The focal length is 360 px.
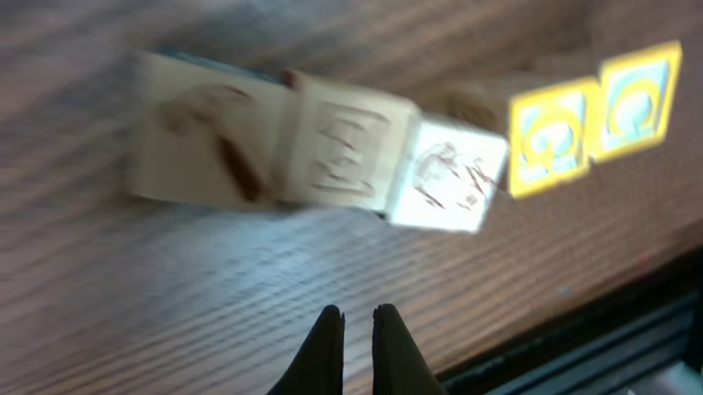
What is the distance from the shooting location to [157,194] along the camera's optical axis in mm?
76

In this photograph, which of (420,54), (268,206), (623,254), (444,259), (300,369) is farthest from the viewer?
(623,254)

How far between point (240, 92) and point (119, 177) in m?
0.053

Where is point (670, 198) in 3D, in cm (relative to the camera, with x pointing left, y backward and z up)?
(-16.0, -17.8, 0.0)

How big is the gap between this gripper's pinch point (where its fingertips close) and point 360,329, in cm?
5.9

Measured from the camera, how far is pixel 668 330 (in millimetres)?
192

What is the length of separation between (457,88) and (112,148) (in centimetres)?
10.7

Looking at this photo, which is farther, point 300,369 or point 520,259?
point 520,259

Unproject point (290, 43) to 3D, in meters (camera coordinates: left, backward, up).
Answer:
(0.018, -0.101, 0.044)

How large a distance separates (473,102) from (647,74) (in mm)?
51

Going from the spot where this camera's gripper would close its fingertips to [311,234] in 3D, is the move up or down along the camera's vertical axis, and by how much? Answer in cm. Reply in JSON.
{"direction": "up", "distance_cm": 2.1}

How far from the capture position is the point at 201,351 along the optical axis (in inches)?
5.14

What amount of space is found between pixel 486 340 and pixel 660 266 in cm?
11.3

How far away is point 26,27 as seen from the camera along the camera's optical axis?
0.272ft

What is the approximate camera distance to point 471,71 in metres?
0.120

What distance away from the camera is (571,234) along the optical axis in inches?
6.55

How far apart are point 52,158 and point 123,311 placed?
2.07 inches

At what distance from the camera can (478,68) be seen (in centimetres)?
12.1

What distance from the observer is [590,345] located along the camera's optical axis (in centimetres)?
17.3

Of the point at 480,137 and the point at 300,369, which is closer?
the point at 300,369

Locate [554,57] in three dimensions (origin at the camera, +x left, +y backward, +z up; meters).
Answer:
(-0.073, -0.128, 0.051)

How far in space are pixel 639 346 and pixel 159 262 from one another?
0.236m

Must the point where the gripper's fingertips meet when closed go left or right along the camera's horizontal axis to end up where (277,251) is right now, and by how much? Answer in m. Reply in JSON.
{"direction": "left", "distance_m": 0.025}

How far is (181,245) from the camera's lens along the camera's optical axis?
113mm

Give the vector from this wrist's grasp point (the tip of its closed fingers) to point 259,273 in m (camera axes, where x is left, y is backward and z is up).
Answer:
(0.032, -0.031, 0.007)

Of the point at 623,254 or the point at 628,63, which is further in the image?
the point at 623,254

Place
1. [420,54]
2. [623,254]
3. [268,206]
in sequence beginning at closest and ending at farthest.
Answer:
[268,206] < [420,54] < [623,254]
